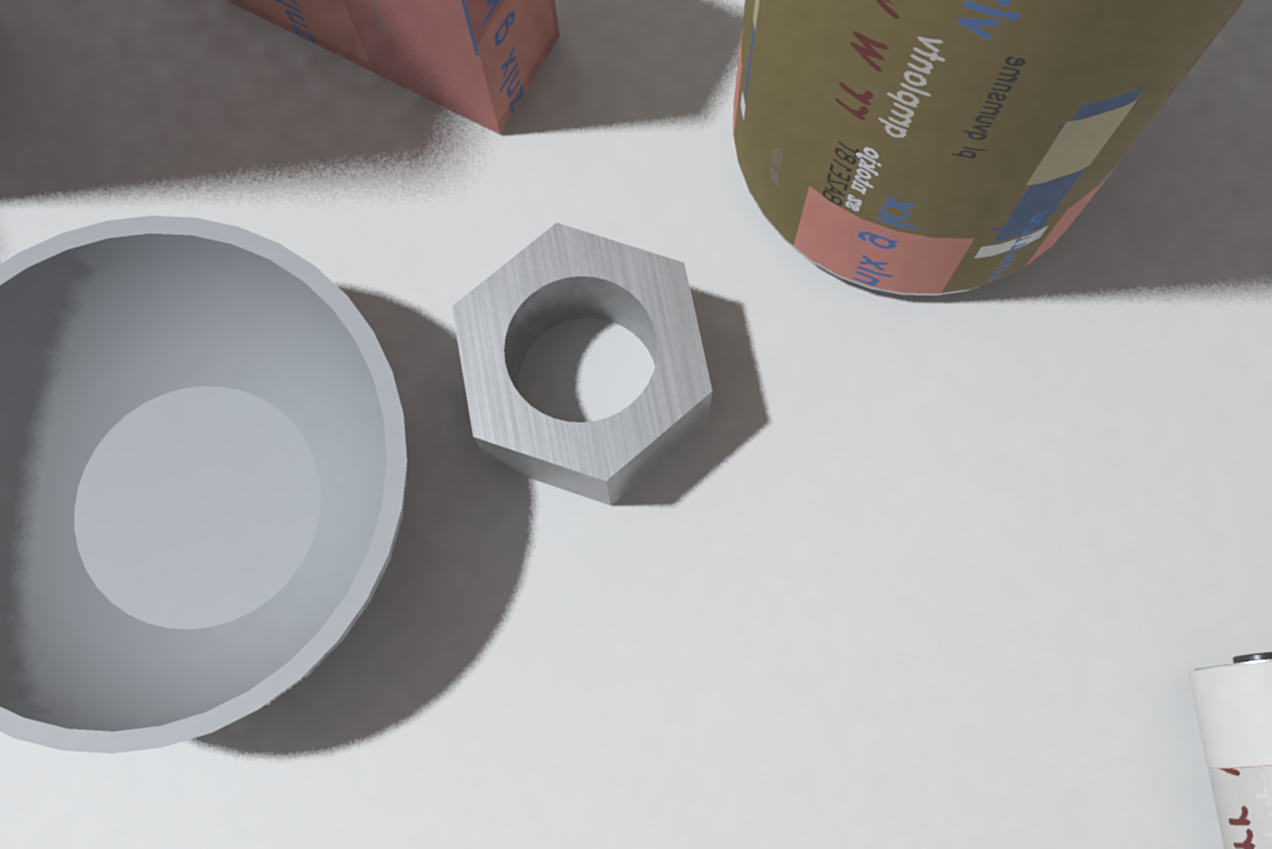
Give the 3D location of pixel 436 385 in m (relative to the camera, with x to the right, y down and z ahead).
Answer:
(-0.035, -0.007, 0.223)

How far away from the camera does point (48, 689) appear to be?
19.1 cm

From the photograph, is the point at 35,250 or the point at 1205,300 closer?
the point at 35,250

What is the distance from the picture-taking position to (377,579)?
0.183m

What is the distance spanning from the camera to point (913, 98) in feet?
0.527

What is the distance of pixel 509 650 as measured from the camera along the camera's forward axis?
0.691 ft

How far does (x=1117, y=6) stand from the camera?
13.6cm

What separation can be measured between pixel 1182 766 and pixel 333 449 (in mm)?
149

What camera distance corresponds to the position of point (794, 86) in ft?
0.589

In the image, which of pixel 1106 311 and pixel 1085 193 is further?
pixel 1106 311

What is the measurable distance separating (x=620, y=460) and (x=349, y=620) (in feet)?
0.157

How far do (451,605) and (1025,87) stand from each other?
12.2 cm

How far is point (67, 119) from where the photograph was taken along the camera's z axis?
237 millimetres

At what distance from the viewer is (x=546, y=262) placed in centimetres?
20.6

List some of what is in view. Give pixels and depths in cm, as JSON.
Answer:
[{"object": "nut", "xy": [552, 299], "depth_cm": 21.2}]

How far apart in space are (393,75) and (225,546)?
9.1cm

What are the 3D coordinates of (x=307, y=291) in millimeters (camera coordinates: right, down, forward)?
(-51, -21, 197)
